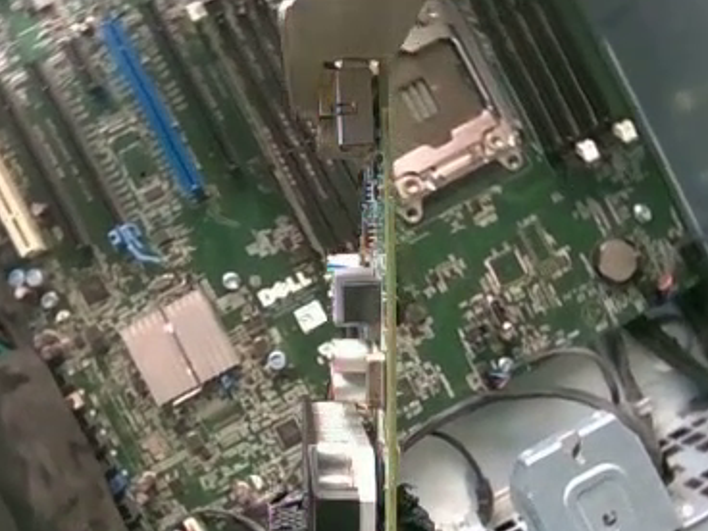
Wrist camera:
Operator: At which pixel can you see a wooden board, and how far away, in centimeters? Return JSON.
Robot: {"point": null, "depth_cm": null}
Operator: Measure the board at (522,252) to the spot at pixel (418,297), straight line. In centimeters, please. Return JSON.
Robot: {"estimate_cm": 5.6}
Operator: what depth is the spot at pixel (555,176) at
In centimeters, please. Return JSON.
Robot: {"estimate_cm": 37.9}
